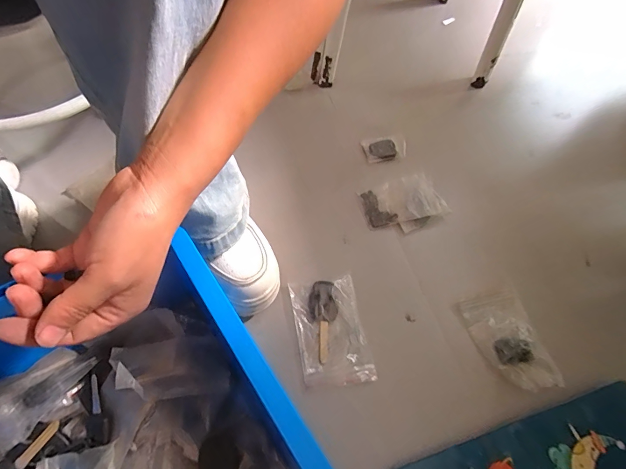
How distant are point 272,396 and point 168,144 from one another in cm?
17.7

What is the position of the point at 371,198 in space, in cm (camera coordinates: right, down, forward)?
(7.9, -5.1, 51.4)

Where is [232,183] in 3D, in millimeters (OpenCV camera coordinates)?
(-77, -48, 334)

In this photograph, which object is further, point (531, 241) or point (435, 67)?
point (435, 67)

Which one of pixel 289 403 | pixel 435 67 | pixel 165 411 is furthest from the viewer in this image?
pixel 435 67

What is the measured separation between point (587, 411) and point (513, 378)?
66 mm

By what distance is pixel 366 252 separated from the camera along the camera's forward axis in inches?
18.61

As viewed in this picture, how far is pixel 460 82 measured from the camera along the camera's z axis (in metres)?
0.702

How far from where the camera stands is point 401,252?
0.482 m

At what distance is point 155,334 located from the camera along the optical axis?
0.332 metres

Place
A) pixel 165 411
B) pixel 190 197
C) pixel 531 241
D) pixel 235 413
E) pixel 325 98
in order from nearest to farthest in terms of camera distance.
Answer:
pixel 190 197 < pixel 165 411 < pixel 235 413 < pixel 531 241 < pixel 325 98

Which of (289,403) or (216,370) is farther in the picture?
(216,370)

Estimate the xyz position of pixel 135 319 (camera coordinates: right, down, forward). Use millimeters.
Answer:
(-165, 79, 318)

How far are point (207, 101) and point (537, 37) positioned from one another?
35.64 inches

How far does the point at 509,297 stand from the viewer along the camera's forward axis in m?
0.465

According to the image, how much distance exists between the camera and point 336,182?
1.765ft

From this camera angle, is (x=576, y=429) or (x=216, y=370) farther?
(x=576, y=429)

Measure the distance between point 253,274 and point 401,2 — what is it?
821mm

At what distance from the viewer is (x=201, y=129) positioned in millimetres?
204

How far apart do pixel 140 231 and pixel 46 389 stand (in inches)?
9.20

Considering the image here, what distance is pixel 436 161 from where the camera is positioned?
0.689 m

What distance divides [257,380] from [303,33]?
0.746 feet

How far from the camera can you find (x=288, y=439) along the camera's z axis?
231mm
